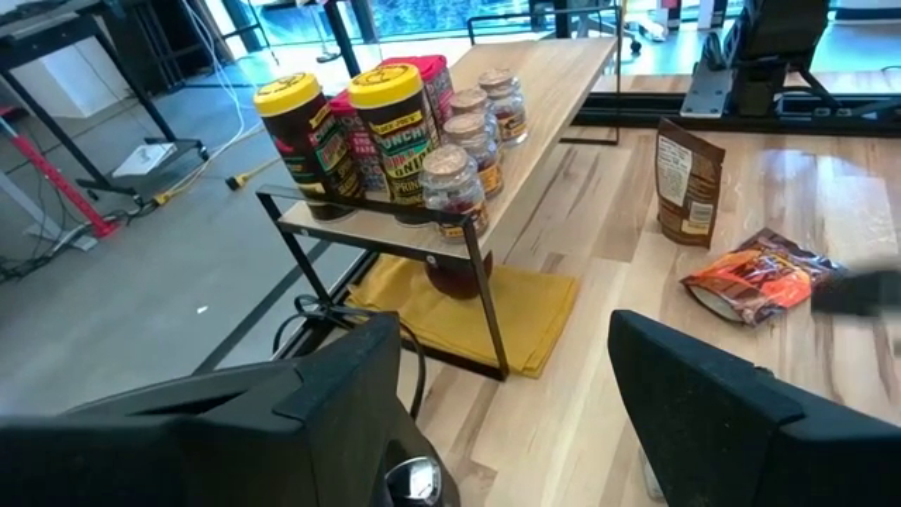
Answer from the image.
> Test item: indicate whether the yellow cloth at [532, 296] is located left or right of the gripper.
Going by the photo, right.
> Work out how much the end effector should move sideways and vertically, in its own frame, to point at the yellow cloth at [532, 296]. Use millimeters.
To line the gripper up with the yellow cloth at [532, 296] in its own frame, it should move 67 millimeters to the right and 137 millimeters down.
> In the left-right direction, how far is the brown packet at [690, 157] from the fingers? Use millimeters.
Around 203 millimeters to the right.
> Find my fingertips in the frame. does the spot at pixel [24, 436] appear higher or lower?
The spot at pixel [24, 436] is lower in the frame.
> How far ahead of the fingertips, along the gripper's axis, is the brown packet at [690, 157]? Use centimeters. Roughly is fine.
Around 32 centimeters to go.
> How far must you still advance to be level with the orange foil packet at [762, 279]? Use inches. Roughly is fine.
About 11 inches along the axis.
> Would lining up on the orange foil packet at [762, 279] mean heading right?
yes
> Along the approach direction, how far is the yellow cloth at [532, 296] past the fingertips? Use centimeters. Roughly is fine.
32 centimeters from the fingertips.
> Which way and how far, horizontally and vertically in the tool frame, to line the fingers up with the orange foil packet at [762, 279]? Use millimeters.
Move the gripper 263 millimeters to the right and 100 millimeters down.
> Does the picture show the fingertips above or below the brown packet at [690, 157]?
In the picture, the fingertips are below the brown packet at [690, 157].
